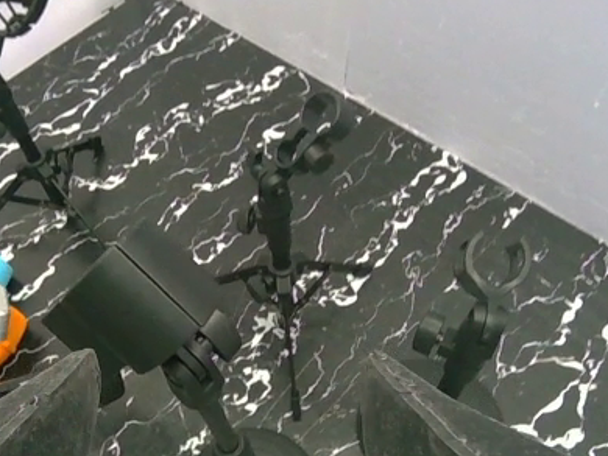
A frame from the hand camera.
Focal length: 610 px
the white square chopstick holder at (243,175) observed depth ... no white square chopstick holder visible
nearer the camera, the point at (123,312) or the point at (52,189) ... the point at (123,312)
